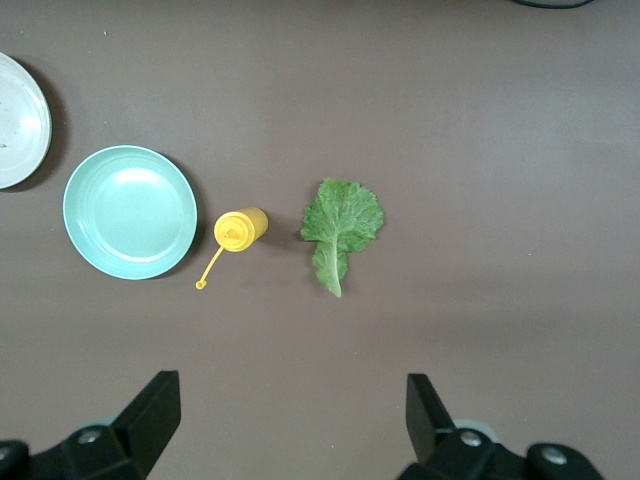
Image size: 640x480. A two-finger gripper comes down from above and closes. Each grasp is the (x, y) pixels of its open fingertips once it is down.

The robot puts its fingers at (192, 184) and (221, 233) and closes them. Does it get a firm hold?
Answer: No

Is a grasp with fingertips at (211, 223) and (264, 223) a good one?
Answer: Yes

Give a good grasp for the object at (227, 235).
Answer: [[224, 205], [251, 254]]

